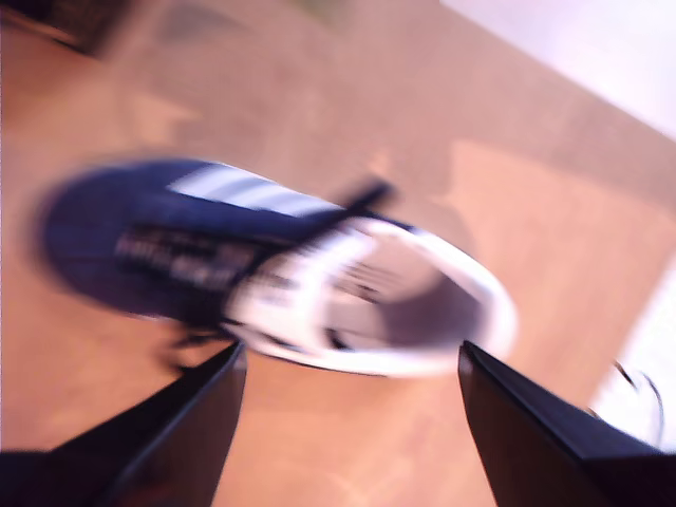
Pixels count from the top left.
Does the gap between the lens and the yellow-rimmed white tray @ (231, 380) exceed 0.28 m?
no yellow-rimmed white tray in this image
